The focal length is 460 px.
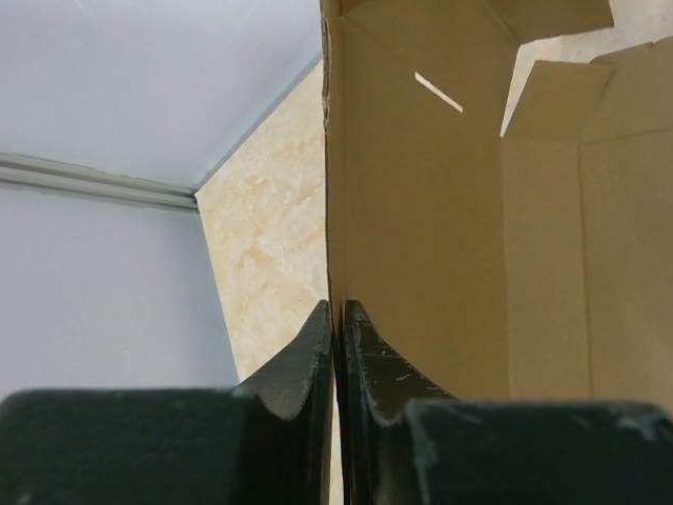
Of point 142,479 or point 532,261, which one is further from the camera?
point 532,261

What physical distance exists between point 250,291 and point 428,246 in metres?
0.41

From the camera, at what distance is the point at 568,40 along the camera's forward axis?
1.144 feet

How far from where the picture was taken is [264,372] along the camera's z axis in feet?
0.29

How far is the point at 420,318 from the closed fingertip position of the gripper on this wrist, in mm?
78

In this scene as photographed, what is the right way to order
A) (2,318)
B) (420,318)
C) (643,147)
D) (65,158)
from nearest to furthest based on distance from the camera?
(420,318) → (643,147) → (2,318) → (65,158)

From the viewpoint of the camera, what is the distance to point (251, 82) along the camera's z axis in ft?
1.88

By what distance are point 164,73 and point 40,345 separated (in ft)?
1.10

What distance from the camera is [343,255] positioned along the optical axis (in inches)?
6.59

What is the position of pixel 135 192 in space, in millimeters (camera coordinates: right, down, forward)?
(-297, -89, 669)

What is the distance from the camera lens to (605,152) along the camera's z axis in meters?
0.31

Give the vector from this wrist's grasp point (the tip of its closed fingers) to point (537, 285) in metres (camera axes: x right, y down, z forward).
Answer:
(0.143, 0.004, 0.173)

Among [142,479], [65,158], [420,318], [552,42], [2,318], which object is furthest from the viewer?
[65,158]

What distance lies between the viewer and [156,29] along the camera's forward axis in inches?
18.27

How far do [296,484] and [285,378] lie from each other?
32 millimetres

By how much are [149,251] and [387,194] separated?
0.55 m

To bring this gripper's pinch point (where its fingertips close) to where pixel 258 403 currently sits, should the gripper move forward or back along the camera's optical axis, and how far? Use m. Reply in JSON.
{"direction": "back", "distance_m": 0.115}

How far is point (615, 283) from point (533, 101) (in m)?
0.14

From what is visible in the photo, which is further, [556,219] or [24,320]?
[24,320]

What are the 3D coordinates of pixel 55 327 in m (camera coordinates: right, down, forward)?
(-0.326, 0.087, 0.524)

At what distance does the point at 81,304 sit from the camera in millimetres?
557

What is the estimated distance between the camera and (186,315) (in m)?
0.65

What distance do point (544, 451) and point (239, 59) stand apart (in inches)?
22.51

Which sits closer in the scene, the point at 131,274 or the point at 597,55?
the point at 597,55

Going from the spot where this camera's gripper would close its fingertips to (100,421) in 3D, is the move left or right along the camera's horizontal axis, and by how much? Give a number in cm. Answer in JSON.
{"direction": "left", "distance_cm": 1.8}

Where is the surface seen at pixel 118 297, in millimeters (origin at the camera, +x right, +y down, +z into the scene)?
(-286, 59, 594)

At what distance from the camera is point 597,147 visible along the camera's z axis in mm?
316
